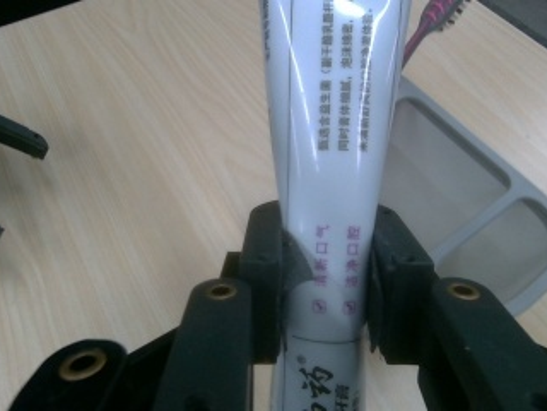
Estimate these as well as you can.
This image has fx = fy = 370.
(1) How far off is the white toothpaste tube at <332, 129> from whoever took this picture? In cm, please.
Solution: 7.8 centimetres
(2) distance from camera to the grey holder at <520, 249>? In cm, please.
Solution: 16.5 centimetres
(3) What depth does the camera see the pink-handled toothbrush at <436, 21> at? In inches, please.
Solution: 7.5 inches
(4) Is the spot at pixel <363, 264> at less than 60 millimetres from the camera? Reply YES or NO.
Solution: NO
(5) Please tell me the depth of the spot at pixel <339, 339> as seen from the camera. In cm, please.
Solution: 8.7 centimetres
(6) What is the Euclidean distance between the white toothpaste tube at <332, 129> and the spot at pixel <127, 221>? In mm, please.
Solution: 251 millimetres
